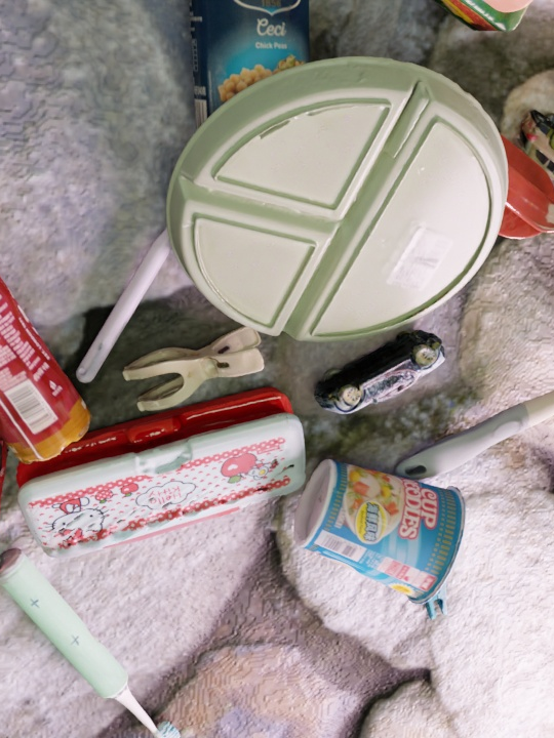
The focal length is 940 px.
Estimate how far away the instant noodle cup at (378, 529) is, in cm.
73.4
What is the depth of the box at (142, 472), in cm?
67.8
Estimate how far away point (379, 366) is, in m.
0.699
